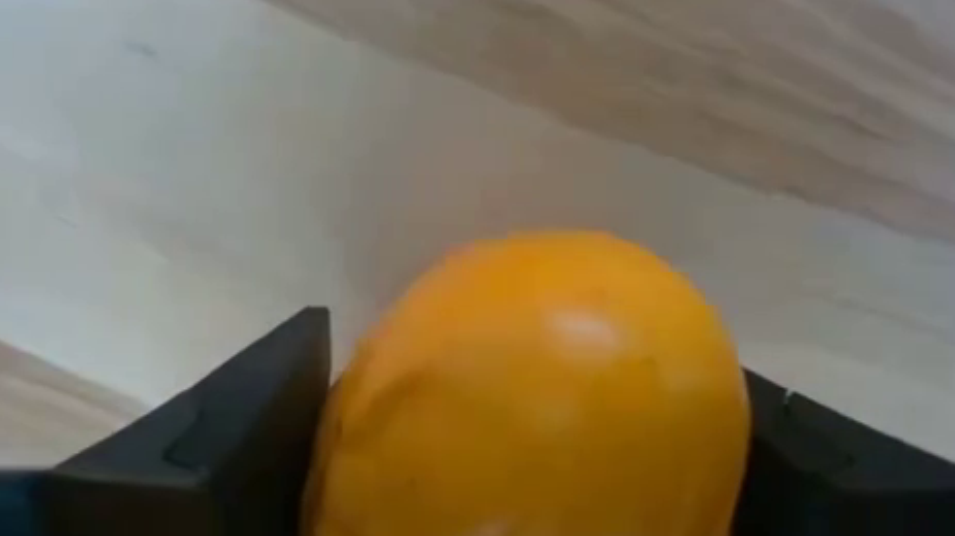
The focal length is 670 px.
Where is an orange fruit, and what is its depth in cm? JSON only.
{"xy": [535, 433], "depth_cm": 6.4}
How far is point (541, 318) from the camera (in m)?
0.068
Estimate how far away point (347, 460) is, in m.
0.072
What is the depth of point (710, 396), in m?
0.067
